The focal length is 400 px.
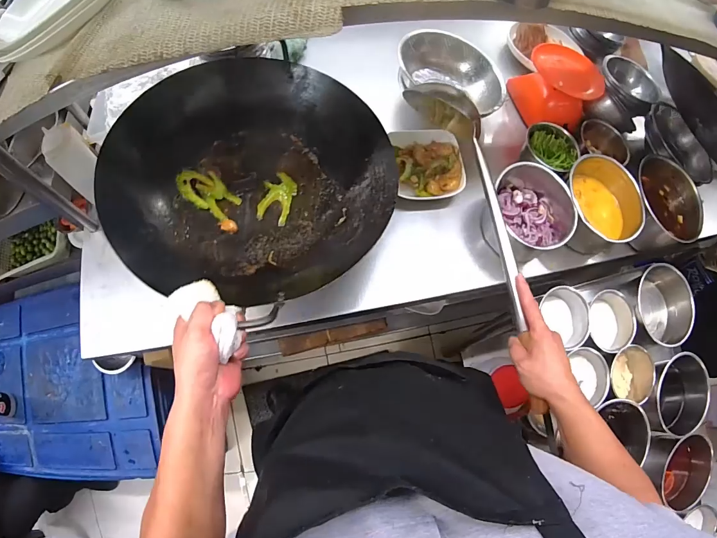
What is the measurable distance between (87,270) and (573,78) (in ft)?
3.59

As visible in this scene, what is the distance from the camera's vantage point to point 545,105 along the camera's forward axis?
0.73 m

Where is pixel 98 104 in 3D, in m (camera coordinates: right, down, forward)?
(-0.617, -0.392, 0.724)

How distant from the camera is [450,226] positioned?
754mm

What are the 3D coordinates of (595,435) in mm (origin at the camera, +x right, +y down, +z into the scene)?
(283, 197, 378)

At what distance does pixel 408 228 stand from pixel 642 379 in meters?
0.64

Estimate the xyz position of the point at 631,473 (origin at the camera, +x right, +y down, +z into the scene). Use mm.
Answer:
(317, 237, 331)

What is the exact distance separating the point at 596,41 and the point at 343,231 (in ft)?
3.02

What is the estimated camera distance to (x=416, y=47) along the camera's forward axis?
72.9cm

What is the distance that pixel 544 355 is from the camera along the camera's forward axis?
1.440ft

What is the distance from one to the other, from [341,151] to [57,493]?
1586 millimetres

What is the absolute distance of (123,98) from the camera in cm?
78.5

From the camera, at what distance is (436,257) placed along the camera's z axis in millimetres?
765

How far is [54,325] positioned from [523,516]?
1328 mm

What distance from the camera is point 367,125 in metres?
0.61

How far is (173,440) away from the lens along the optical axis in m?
0.34

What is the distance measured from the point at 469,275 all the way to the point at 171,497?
65.3 centimetres

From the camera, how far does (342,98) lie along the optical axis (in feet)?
2.03
